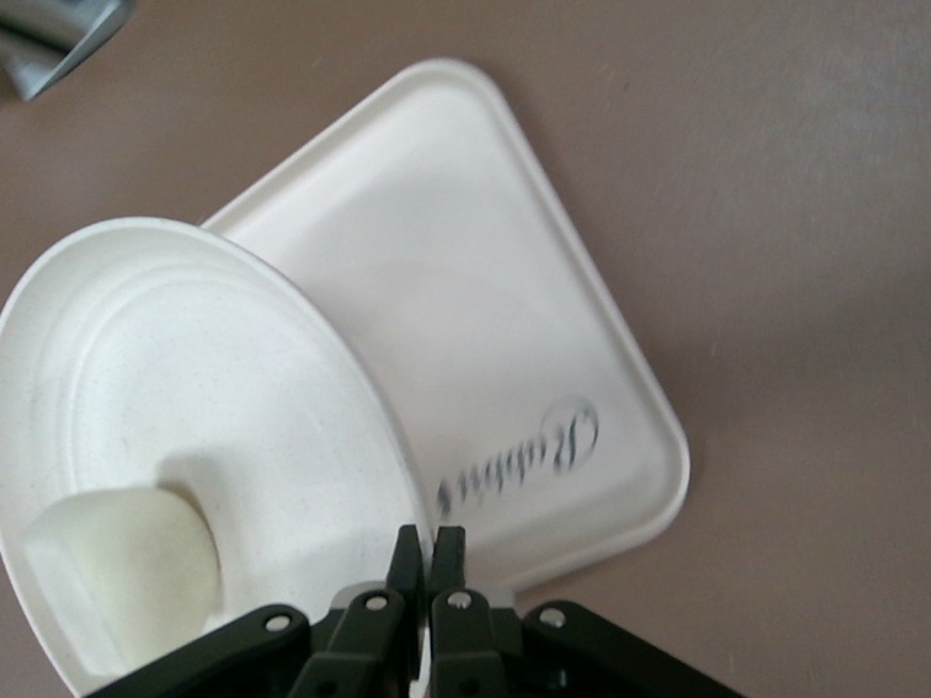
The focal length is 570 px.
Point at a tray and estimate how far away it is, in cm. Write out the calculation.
Position in the image: (495, 333)
Edge pixels: (329, 127), (639, 543)
Size in the image = sqrt((639 - 329)^2 + (543 - 127)^2) = 519 px
Real size: about 22.9 cm
Distance = focal length * real size / size in the image = 570 * 22.9 / 519 = 25.2 cm
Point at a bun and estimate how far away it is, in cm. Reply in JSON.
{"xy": [124, 559], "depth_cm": 17.0}
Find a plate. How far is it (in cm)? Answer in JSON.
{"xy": [162, 378], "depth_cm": 18.0}
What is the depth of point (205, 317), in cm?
16.8
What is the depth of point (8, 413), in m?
0.18
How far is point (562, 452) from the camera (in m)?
0.25
